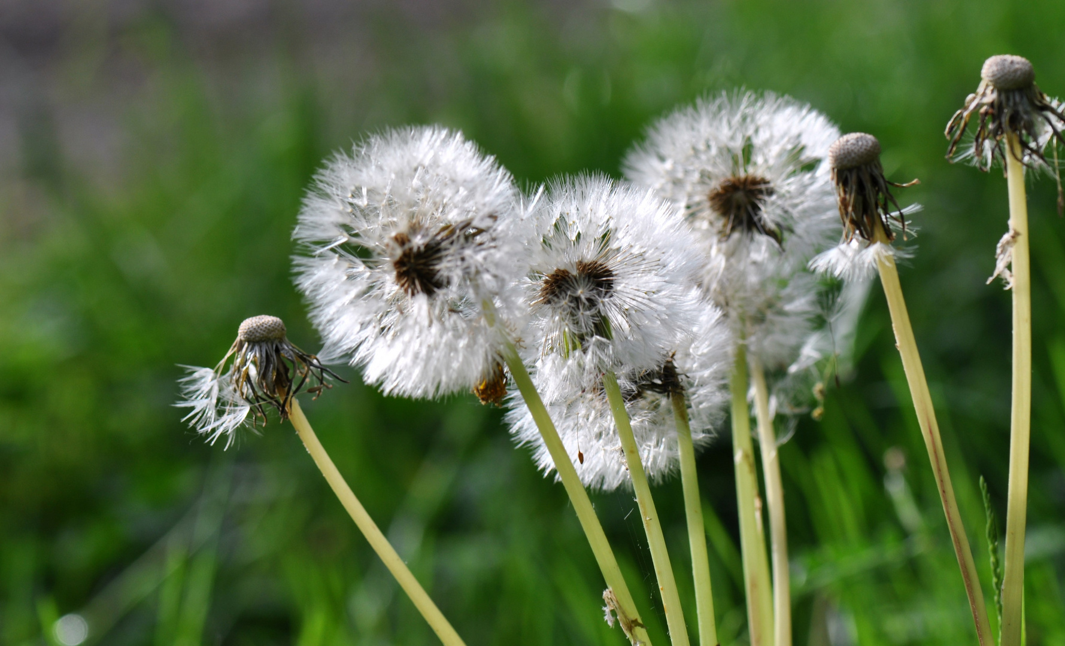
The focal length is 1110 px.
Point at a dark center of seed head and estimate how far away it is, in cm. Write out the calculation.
Position in the image: (577, 283)
Edge pixels: (540, 292), (613, 274)
Size in the image = sqrt((613 - 540)**2 + (292 - 274)**2) = 75 px
Real size ~ 1.3 cm
Distance from the camera = focal length * real size / size in the image = 1110 * 1.3 / 75 = 19.2 cm
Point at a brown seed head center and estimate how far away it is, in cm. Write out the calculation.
Position in the image: (743, 206)
Edge pixels: (723, 181), (777, 243)
Size in the image = sqrt((777 - 723)**2 + (243 - 181)**2) = 82 px
Real size ~ 1.8 cm
Distance from the camera = focal length * real size / size in the image = 1110 * 1.8 / 82 = 24.4 cm
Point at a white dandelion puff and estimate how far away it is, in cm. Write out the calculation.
Position in the image: (412, 261)
Edge pixels: (401, 129), (425, 395)
Size in the image = sqrt((425 - 401)**2 + (395 - 129)**2) = 267 px
Real size ~ 4.5 cm
Distance from the camera = focal length * real size / size in the image = 1110 * 4.5 / 267 = 18.7 cm
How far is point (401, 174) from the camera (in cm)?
19.3
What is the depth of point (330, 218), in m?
0.195
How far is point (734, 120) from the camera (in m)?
0.256
